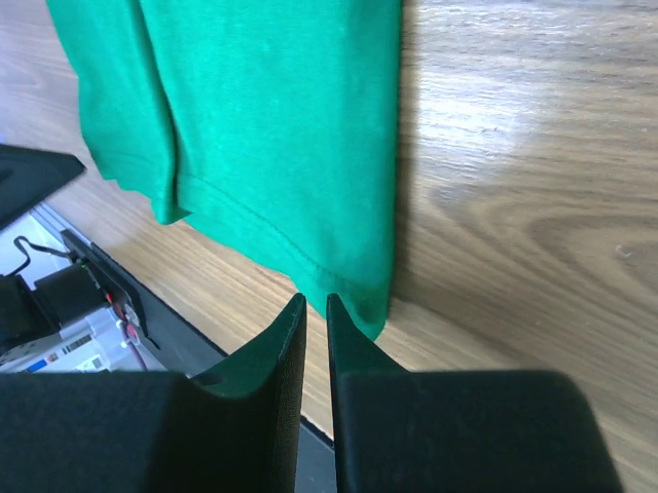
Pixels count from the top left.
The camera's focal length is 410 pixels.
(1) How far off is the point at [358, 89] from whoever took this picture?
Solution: The point at [358, 89] sits about 116 mm away.
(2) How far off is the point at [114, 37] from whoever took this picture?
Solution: The point at [114, 37] sits about 196 mm away.
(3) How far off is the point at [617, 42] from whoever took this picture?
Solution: The point at [617, 42] sits about 78 mm away.
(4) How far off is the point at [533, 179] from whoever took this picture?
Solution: The point at [533, 179] sits about 101 mm away.
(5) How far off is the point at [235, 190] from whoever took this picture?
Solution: The point at [235, 190] sits about 192 mm away.
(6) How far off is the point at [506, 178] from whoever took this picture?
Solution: The point at [506, 178] sits about 105 mm away.
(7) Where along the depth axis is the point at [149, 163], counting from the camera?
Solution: Roughly 234 mm.
